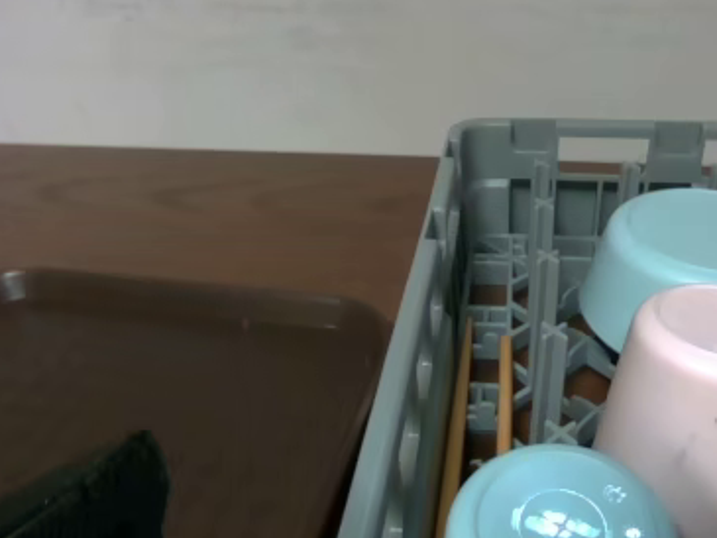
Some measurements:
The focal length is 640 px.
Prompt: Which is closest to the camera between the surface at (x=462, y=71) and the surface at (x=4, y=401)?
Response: the surface at (x=4, y=401)

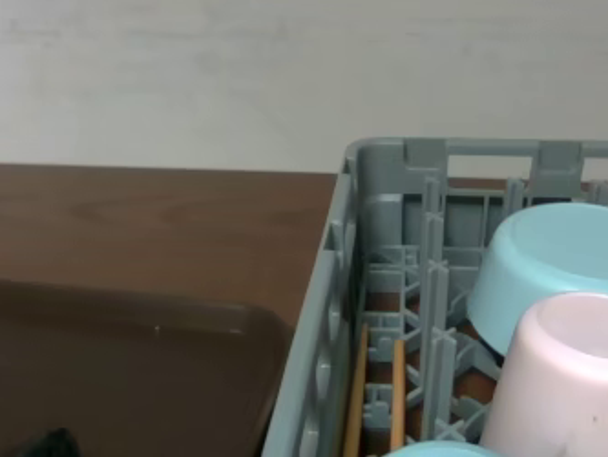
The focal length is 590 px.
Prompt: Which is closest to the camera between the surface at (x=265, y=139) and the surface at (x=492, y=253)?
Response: the surface at (x=492, y=253)

